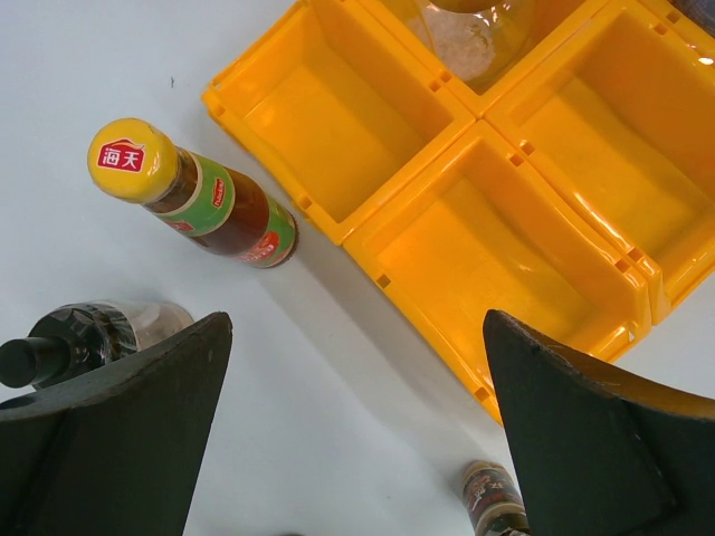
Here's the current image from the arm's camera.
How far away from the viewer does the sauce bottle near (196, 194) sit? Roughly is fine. The image puts the sauce bottle near (196, 194) at a depth of 201 mm.
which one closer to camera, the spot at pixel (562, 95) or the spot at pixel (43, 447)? Of the spot at pixel (562, 95) and the spot at pixel (43, 447), the shallower in depth is the spot at pixel (43, 447).
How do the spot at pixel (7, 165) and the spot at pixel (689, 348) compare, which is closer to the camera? Of the spot at pixel (689, 348) and the spot at pixel (7, 165), the one nearer the lens is the spot at pixel (689, 348).
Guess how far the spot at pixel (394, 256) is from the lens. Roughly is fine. The range from the camera to the spot at pixel (394, 256) is 343 mm.
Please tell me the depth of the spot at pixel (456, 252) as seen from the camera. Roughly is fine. The distance from the camera to the spot at pixel (456, 252) comes out to 340 mm.
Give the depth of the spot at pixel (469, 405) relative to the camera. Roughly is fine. Relative to the camera, the spot at pixel (469, 405) sits at a depth of 330 mm.
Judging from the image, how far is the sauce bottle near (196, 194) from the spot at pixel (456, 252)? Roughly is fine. Measured point to point, the sauce bottle near (196, 194) and the spot at pixel (456, 252) are 205 mm apart.
